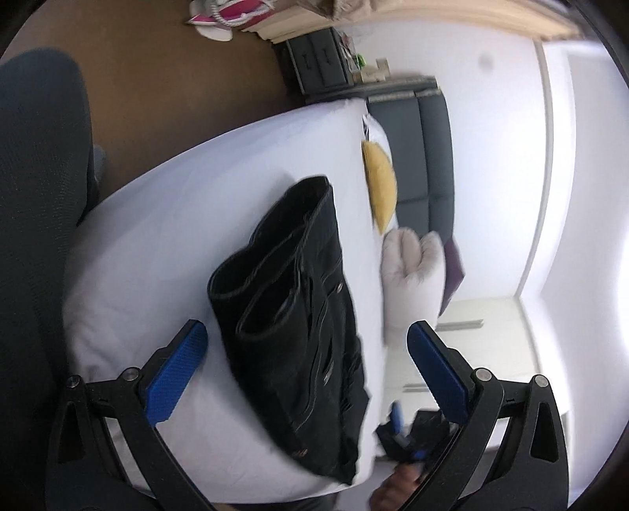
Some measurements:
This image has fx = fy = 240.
- Give a pixel on a dark headboard, and its distance along the optical axis in metres. If something is missing from the image, reply skip.
= [428, 157], 1.64 m
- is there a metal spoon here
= No.
- How far from the spot at [416, 104] is the spot at [374, 85]? [metres]
= 0.35
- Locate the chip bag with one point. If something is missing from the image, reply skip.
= skip
